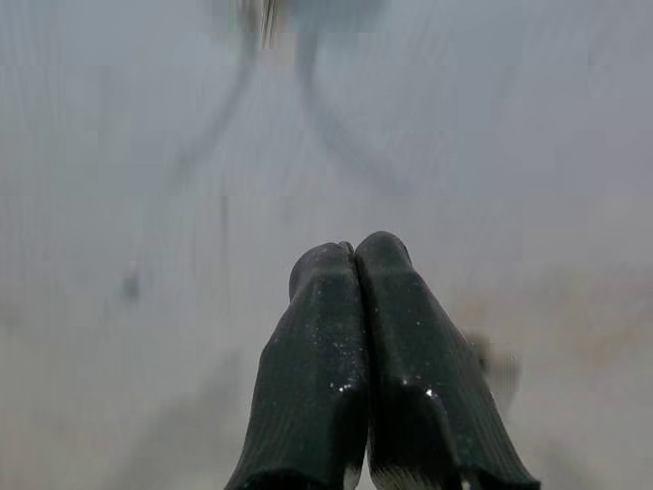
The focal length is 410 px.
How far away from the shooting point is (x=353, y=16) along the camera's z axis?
4.94 inches

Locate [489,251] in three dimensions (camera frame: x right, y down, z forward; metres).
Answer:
(0.056, 0.005, 0.139)

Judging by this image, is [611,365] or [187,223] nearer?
[611,365]

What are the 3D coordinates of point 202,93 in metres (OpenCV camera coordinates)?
(-0.043, -0.051, 0.148)

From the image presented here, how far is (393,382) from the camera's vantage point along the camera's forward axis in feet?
0.190

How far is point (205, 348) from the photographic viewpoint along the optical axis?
0.191m

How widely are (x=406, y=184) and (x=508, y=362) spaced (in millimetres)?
76

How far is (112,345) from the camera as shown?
0.209 meters

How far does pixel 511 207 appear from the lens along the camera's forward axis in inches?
5.18

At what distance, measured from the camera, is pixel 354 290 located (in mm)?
73

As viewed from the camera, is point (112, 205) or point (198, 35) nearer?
point (198, 35)

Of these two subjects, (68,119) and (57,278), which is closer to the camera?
(68,119)

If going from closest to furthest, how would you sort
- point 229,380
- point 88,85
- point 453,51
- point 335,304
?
point 335,304, point 453,51, point 88,85, point 229,380

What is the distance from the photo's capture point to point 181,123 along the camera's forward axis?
0.154 m

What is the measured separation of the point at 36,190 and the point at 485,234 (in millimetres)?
189

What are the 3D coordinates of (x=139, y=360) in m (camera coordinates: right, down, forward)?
(-0.092, 0.063, 0.207)

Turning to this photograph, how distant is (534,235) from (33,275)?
22.6 cm

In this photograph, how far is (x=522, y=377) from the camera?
0.490ft

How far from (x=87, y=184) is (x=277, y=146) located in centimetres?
8.9

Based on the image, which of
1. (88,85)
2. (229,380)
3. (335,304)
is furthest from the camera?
(229,380)

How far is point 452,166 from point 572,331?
0.070 meters

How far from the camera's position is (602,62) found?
11.1cm

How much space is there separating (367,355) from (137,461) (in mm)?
243
